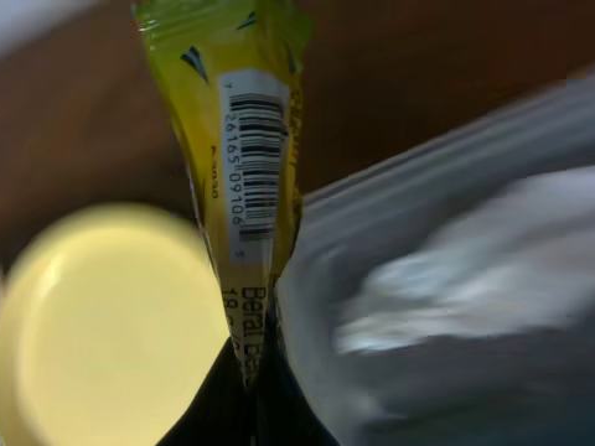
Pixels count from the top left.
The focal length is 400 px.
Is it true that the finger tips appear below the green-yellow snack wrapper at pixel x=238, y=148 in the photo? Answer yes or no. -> yes
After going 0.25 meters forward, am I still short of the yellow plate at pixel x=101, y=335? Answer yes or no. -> no
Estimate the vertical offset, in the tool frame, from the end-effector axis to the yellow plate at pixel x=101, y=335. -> 0.111 meters down
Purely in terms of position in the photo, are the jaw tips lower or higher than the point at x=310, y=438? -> higher
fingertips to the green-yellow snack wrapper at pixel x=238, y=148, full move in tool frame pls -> 0.001 meters left, 0.051 meters up and 0.009 meters forward
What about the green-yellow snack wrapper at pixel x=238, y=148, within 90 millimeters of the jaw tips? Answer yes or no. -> yes
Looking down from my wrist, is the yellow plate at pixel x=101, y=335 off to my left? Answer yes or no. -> yes
